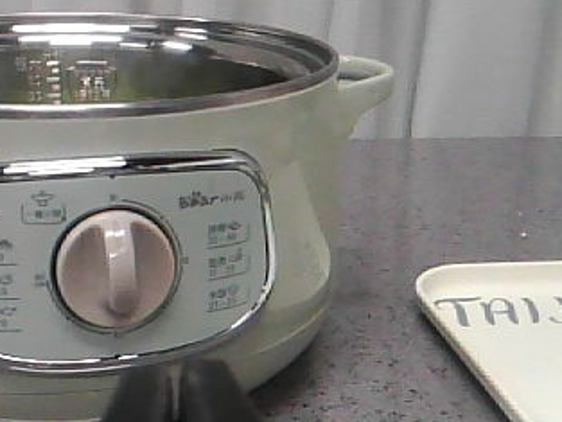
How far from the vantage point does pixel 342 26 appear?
0.762m

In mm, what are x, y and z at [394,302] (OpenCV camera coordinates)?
(58, 48, 477)

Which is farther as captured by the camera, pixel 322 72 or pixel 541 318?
pixel 541 318

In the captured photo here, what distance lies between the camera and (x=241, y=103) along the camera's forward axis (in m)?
0.305

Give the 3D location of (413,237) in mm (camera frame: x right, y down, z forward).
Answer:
(82, 17, 573)

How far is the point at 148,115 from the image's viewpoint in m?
0.284

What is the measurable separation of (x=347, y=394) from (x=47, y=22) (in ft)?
0.855

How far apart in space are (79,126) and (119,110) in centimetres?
1.4

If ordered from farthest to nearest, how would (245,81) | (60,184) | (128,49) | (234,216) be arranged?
(128,49)
(245,81)
(234,216)
(60,184)

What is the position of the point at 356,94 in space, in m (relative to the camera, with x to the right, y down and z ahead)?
(0.033, -0.051, 0.398)

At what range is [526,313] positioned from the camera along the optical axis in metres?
0.466

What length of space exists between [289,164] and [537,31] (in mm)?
532

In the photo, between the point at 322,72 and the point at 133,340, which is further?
the point at 322,72

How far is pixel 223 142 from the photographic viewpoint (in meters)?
0.301

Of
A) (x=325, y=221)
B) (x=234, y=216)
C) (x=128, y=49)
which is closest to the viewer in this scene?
(x=234, y=216)

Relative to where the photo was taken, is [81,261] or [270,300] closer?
[81,261]

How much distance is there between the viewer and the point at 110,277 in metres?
0.274

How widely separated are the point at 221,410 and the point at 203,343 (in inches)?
8.27

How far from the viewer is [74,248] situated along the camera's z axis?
27.5 centimetres

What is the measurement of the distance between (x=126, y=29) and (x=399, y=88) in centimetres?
36.9

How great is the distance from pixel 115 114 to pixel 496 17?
0.572 meters

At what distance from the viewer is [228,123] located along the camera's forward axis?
301mm

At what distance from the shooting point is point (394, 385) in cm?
39.6
